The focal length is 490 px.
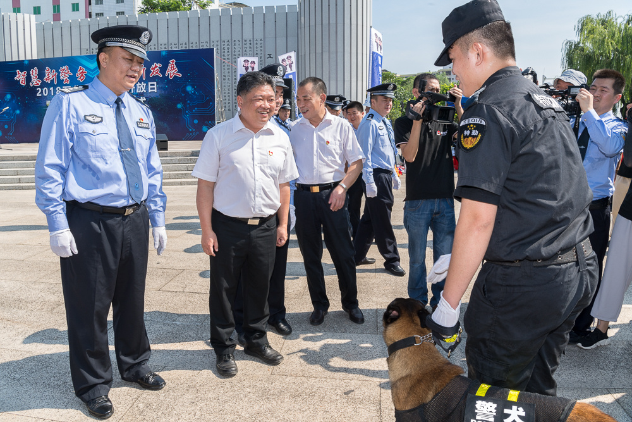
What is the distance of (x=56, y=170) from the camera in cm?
287

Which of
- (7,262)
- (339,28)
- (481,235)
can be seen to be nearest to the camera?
(481,235)

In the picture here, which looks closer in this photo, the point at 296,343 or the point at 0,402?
the point at 0,402

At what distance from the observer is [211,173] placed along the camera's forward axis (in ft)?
11.6

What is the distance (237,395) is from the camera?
3.23 meters

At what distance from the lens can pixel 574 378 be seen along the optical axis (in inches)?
135

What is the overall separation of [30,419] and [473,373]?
103 inches

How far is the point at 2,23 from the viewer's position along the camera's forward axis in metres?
27.3

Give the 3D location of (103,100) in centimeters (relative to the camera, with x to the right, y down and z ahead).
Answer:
(-135, -71, 311)

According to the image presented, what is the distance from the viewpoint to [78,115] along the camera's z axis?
9.71 feet

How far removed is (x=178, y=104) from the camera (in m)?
23.7

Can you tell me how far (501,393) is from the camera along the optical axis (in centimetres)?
175

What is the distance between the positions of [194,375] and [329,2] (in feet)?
65.3

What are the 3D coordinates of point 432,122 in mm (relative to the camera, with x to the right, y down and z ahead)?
(1066, -809, 4461)

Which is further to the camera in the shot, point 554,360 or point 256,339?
point 256,339

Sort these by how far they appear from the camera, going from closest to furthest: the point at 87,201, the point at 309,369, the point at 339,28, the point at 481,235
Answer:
the point at 481,235 → the point at 87,201 → the point at 309,369 → the point at 339,28

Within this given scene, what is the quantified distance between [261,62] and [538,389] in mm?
23872

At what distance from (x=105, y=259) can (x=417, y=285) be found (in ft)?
8.87

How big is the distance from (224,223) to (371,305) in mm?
1966

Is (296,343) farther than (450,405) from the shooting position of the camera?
Yes

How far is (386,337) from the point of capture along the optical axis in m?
2.47

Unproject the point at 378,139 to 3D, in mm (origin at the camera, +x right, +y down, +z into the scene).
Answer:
(832, -945, 6453)

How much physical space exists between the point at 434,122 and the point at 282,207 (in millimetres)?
1645
